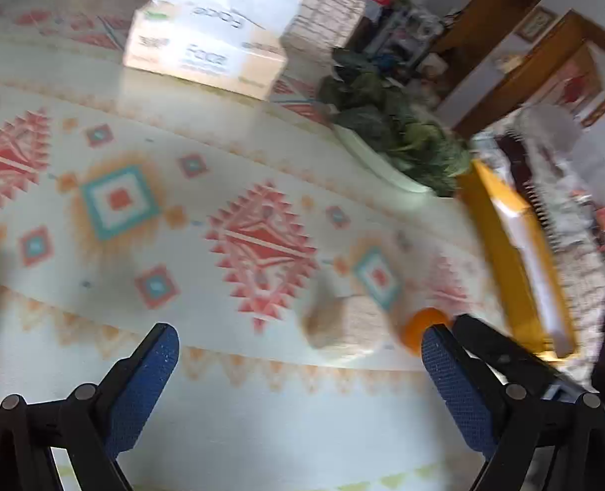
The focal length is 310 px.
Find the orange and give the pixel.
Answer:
[421,328]

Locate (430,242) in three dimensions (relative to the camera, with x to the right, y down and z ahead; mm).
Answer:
(130, -3, 292)

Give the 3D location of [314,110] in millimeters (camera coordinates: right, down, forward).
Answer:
(14, -147, 312)

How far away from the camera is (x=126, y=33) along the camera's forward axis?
0.230 m

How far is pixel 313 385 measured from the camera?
0.509 ft

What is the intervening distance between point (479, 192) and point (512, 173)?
1.340m

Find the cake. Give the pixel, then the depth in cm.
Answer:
(344, 321), 14.9 cm

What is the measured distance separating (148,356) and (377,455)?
144 mm

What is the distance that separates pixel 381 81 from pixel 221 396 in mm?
335

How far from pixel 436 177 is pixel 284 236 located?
192 mm

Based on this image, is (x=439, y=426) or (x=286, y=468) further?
(x=439, y=426)

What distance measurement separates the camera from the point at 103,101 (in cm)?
17.5

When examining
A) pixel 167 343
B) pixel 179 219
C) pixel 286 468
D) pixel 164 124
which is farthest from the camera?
pixel 164 124

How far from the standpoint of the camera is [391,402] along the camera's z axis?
0.566ft

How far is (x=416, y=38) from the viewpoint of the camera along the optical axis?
9.580 ft

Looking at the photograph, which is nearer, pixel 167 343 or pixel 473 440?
pixel 473 440

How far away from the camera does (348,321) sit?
15.1 cm

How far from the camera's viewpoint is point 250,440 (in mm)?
123

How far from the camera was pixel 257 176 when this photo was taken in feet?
0.708
